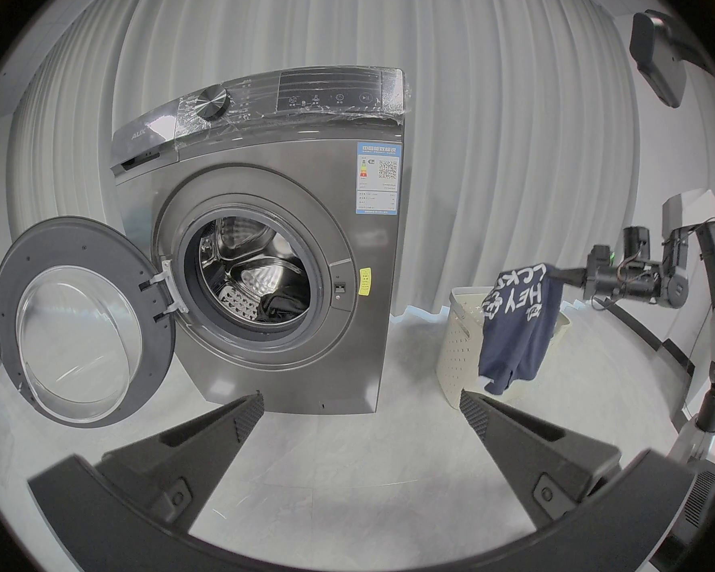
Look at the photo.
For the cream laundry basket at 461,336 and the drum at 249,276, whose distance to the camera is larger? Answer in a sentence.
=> Between the cream laundry basket at 461,336 and the drum at 249,276, the more distant from the lens is the drum.
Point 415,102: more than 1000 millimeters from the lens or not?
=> nope
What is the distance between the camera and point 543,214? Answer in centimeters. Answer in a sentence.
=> Along the camera's viewing axis, point 543,214 is 84.9 centimeters out.
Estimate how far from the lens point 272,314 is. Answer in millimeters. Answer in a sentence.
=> The estimated depth of point 272,314 from the camera is 562 millimeters.
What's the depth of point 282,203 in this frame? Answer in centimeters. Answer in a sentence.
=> Point 282,203 has a depth from the camera of 31.8 centimeters.
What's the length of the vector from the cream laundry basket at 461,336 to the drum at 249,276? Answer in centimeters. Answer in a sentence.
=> distance from the cream laundry basket at 461,336 to the drum at 249,276 is roughly 72.0 centimeters
